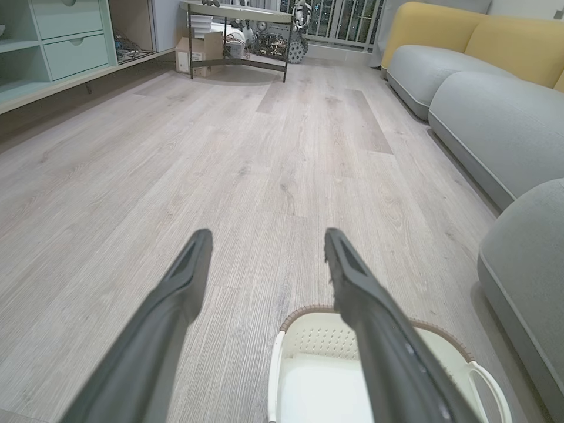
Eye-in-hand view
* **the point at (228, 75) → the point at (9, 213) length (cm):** 192.6
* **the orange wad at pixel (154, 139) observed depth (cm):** no orange wad in this image
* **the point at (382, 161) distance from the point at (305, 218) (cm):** 62.0
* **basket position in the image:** (314, 344)
